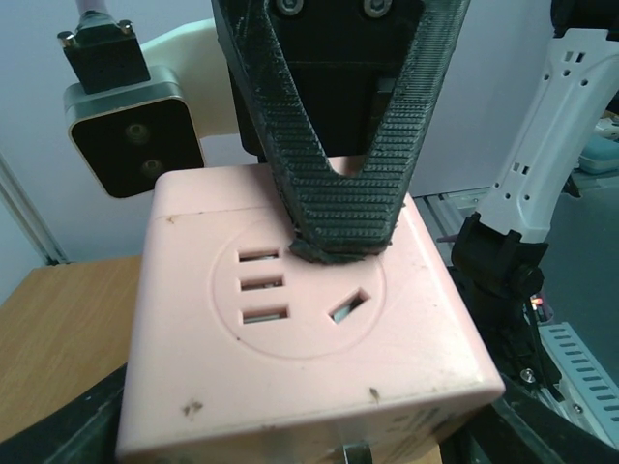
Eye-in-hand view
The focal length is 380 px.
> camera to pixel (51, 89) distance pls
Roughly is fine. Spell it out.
sixty centimetres
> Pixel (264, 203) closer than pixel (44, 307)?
yes
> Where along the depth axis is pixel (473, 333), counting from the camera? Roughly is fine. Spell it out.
six centimetres
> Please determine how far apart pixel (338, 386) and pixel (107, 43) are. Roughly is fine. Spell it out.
thirteen centimetres
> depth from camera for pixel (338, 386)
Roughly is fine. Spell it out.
six centimetres
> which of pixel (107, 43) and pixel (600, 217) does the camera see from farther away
pixel (600, 217)
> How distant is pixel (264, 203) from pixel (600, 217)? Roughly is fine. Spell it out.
seventy-four centimetres
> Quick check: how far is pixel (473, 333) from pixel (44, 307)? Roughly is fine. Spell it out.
seventy-five centimetres
